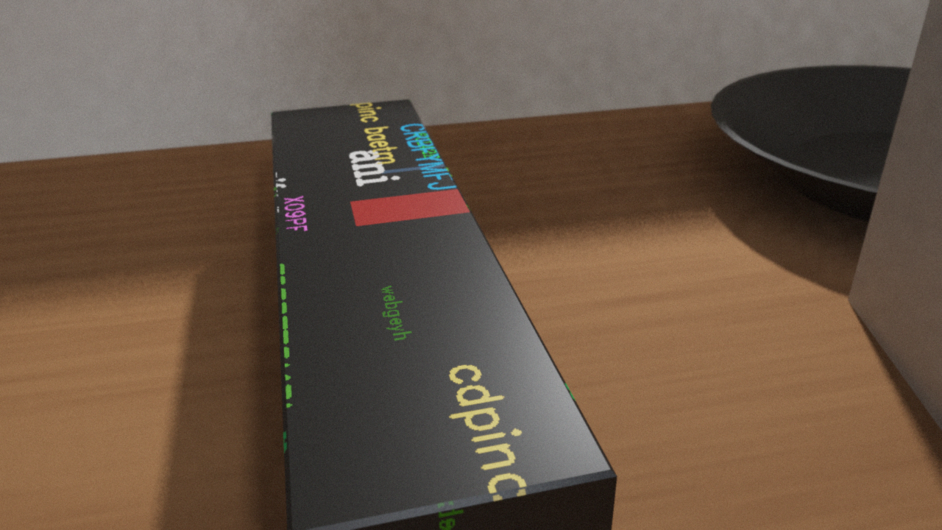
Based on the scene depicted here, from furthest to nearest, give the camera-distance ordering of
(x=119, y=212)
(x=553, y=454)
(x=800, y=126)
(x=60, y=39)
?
(x=60, y=39)
(x=800, y=126)
(x=119, y=212)
(x=553, y=454)

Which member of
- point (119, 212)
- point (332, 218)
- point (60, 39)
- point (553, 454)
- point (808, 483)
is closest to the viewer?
point (553, 454)

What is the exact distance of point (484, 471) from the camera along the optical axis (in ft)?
0.365

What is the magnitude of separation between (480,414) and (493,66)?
1.019ft

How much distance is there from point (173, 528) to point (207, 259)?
0.112 metres

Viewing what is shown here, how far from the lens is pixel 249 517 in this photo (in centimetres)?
15.4

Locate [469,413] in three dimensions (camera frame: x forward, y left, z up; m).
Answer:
(0.122, 0.000, -0.024)

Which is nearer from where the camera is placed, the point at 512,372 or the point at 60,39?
the point at 512,372

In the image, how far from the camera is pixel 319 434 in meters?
0.119

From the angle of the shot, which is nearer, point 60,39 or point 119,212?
point 119,212

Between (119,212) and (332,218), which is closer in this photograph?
(332,218)

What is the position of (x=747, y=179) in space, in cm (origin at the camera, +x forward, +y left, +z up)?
(29.3, -10.6, 3.3)

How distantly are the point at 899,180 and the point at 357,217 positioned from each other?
0.135m

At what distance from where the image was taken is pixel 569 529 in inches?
4.50

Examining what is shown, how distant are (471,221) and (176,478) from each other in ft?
0.283

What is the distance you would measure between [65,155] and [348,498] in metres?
0.344

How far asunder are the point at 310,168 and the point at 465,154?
4.67 inches

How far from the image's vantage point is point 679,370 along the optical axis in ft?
0.631

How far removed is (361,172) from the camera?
0.682 ft

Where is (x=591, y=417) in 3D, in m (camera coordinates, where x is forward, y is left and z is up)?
(0.178, -0.028, -0.036)

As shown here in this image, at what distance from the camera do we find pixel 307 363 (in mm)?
135

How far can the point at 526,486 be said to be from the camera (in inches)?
4.28

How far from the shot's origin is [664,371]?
0.631ft
